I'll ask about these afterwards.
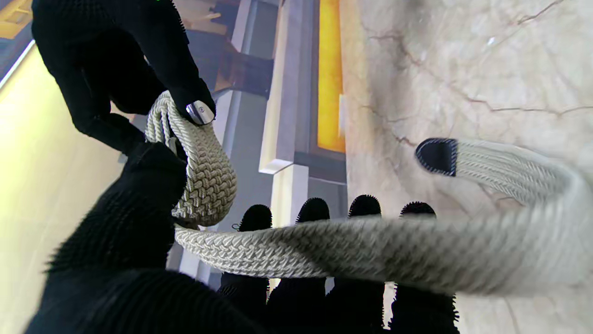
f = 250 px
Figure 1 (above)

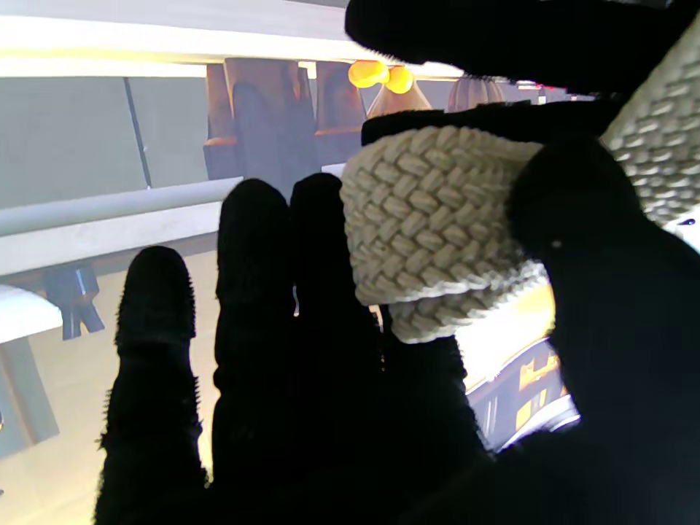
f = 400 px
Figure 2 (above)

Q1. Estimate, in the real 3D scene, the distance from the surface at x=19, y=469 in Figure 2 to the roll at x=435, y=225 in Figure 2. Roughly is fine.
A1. That's roughly 39 centimeters.

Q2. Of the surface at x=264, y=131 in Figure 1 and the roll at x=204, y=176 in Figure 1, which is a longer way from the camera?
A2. The surface at x=264, y=131 in Figure 1.

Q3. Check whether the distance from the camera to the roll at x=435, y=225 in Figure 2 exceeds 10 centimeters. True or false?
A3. False

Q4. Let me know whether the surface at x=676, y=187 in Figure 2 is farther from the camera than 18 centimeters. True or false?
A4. False

